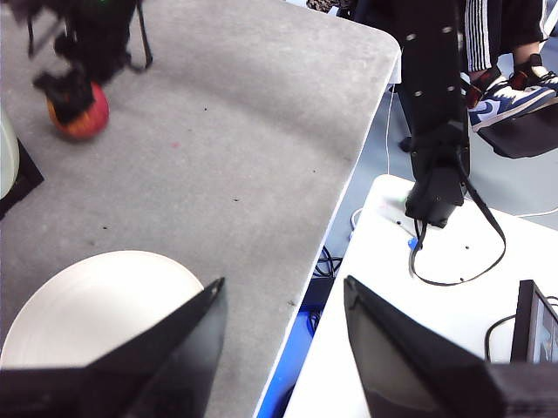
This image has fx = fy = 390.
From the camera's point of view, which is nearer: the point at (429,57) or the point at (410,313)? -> The point at (429,57) is closer.
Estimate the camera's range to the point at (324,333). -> Roughly 442 mm.
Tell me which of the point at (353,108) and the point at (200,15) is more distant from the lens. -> the point at (200,15)
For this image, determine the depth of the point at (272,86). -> Looks like 670 mm.
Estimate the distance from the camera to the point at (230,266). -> About 475 mm.
